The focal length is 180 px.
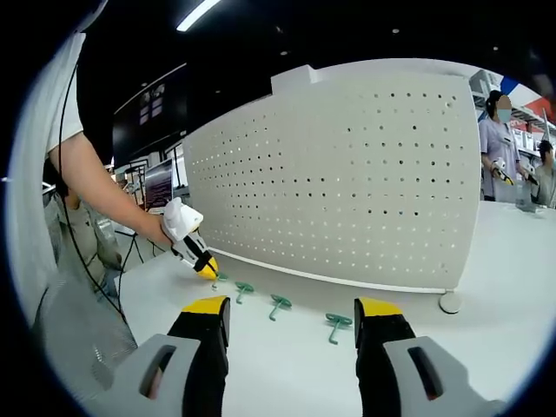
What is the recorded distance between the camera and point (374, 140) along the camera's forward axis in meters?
0.236

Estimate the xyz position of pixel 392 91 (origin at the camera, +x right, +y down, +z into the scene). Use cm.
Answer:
(15.2, -17.9, 19.4)

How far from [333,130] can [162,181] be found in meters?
0.818

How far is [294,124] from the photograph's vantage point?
292 mm

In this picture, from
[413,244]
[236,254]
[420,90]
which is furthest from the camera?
[236,254]

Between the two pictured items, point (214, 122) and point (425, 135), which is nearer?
point (425, 135)

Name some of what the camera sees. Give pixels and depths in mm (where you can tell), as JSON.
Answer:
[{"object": "pegboard", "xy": [347, 182], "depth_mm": 279}, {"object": "table", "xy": [287, 373]}, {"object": "green hooks", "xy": [278, 302], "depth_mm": 306}]

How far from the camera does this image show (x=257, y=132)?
0.335m

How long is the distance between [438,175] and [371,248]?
0.167 metres

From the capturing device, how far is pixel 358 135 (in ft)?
0.809

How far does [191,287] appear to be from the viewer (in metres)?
0.365

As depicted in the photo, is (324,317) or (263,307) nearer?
(324,317)

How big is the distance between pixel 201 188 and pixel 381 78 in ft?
1.670

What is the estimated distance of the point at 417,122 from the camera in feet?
0.631

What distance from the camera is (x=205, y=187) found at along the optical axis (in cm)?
47.6

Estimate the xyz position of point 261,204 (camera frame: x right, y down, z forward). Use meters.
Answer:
(-0.056, -0.019, 0.385)

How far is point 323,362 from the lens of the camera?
17.9 cm

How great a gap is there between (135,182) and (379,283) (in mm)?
4860
